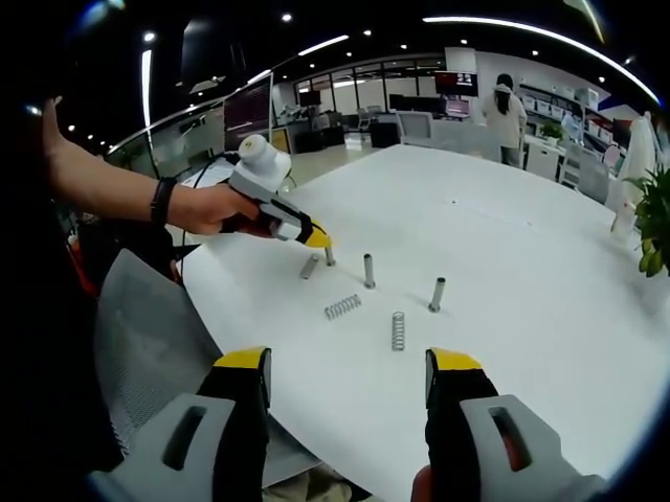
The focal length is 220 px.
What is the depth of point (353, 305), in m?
0.313
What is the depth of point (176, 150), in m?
4.139
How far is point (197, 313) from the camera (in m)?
0.352
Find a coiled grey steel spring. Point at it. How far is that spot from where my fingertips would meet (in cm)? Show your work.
Where the fingertips would meet: pixel (349, 356), depth ~ 12.5 cm
Coiled grey steel spring: pixel (352, 302), depth ~ 31.8 cm
Ahead = object depth - fingertip depth = 31.8 - 12.5 = 19.3 cm
Right of the fingertips ~ 0.9 cm
Down from the fingertips ~ 0.7 cm
Total distance = sqrt(ahead**2 + right**2 + down**2) = sqrt(19.3**2 + 0.9**2 + 0.7**2) = 19.3 cm
